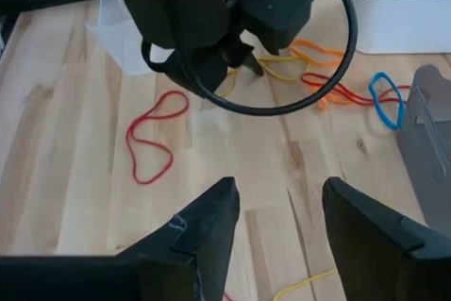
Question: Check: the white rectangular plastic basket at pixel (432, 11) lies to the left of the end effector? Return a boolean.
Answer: False

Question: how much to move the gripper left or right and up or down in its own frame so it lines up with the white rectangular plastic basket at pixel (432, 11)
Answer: Shift 6.8 in to the right and 2.7 in up.

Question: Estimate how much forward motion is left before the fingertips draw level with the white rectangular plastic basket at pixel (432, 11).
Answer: Around 9.8 in to go.

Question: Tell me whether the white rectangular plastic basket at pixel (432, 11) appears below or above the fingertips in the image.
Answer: In the image, the white rectangular plastic basket at pixel (432, 11) is above the fingertips.

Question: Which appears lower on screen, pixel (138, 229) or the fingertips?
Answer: Pixel (138, 229) is lower in the shot.

